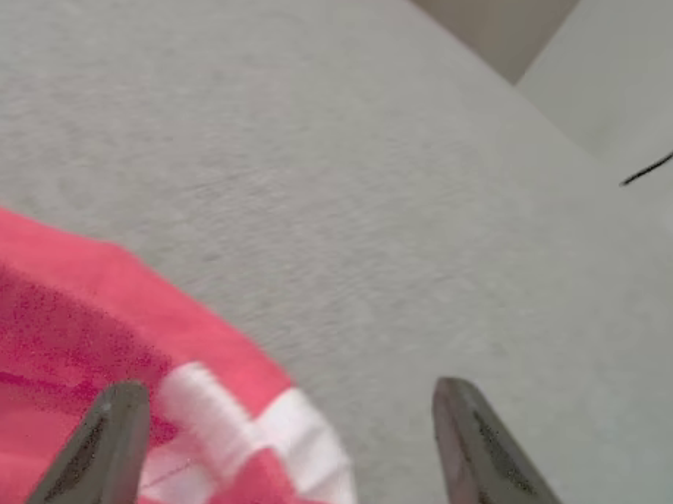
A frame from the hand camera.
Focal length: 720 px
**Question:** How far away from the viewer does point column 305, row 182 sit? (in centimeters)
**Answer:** 26.8 centimeters

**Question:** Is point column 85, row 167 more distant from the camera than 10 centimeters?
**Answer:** yep

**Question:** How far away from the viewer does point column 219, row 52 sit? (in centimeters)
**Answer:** 30.5 centimeters

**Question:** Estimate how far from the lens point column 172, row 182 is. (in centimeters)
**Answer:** 22.3 centimeters

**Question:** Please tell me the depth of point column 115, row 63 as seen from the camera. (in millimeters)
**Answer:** 256 millimeters

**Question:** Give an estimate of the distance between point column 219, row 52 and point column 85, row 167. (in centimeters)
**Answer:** 11.8 centimeters

